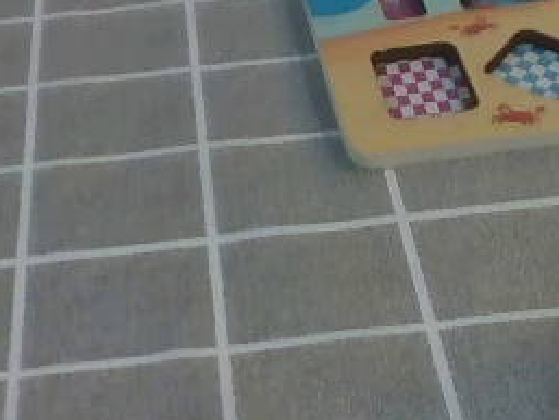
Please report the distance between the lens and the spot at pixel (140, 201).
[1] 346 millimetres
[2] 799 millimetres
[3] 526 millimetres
1
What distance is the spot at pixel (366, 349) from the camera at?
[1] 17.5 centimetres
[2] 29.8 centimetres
2
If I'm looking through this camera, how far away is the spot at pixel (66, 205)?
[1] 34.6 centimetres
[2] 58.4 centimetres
1
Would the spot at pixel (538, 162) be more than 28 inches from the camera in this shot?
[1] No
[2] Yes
1
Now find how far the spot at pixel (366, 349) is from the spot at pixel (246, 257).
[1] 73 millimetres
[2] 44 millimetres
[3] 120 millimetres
2
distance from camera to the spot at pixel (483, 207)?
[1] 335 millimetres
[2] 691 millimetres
1
